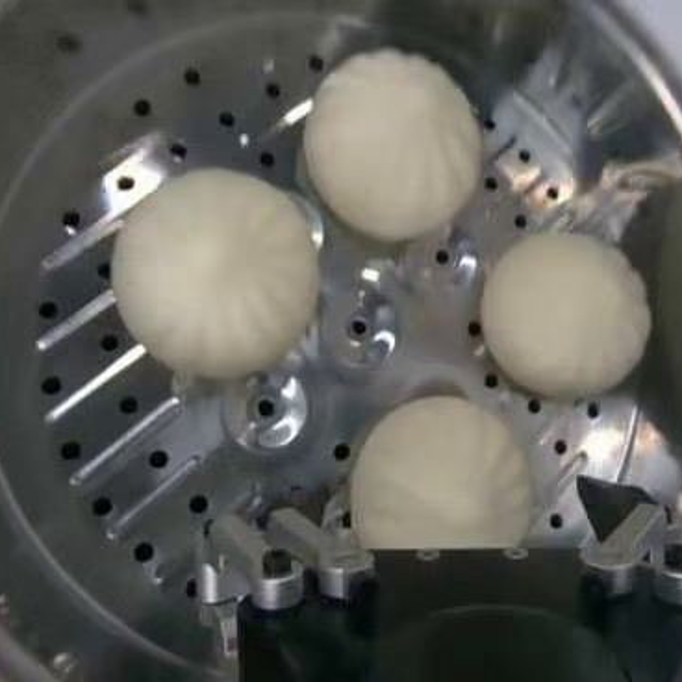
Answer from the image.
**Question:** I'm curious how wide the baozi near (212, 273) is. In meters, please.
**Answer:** 0.070

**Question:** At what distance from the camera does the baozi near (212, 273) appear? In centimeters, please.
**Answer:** 20.4

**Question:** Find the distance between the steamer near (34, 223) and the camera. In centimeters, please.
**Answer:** 22.9

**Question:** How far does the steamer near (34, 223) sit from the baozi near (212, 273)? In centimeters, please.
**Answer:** 8.4

